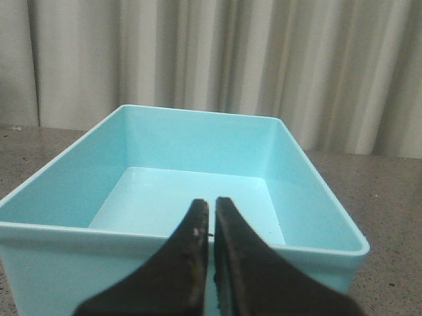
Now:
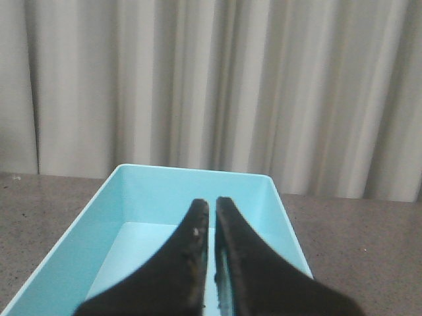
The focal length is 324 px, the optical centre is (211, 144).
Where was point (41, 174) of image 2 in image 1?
[41, 126]
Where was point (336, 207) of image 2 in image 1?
[345, 160]
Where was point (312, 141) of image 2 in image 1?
[321, 93]
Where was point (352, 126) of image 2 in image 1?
[363, 78]
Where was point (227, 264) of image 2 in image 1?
on the gripper
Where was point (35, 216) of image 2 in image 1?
[36, 160]
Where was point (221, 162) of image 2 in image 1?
hidden
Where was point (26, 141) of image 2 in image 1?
[25, 91]
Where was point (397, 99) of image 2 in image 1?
[411, 49]
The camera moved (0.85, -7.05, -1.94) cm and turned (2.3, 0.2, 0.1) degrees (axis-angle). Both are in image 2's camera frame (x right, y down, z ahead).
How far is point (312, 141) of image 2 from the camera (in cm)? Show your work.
Same point in image 1: (321, 93)
Lens distortion: small
Without the rotation = (321, 93) rotated by (-2.3, -0.2, -0.1) degrees = (319, 106)
Disparity in y = 106 - 141 = -35 px
Pixels from centre = 106 - 144 = -38 px
Depth = (focal length * move down - pixels from centre * move ahead) / disparity = (324 * (-7.05) - (-38) * (-1.94)) / (-35) = (-2284.2 - 73.72) / (-35) = -2357.92 / (-35) = 67.4 cm
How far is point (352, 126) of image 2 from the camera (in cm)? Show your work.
Same point in image 1: (363, 78)
Lens distortion: small
Without the rotation = (363, 78) rotated by (-2.3, -0.2, -0.1) degrees = (360, 91)
Disparity in y = 91 - 126 = -35 px
Pixels from centre = 91 - 144 = -53 px
Depth = (focal length * move down - pixels from centre * move ahead) / disparity = (324 * (-7.05) - (-53) * (-1.94)) / (-35) = (-2284.2 - 102.82) / (-35) = -2387.02 / (-35) = 68.2 cm
